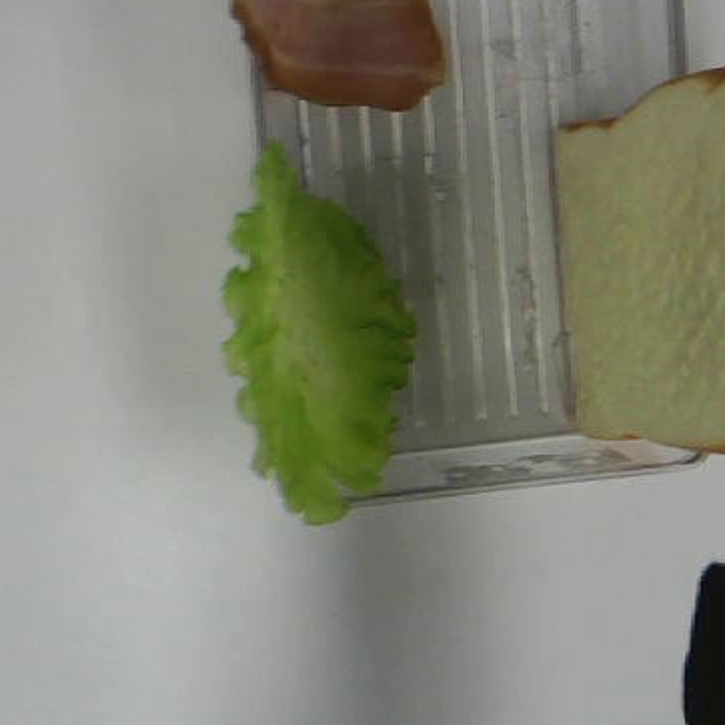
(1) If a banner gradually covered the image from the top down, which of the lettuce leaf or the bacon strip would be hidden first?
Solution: The bacon strip.
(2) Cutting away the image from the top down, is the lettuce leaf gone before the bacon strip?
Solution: No.
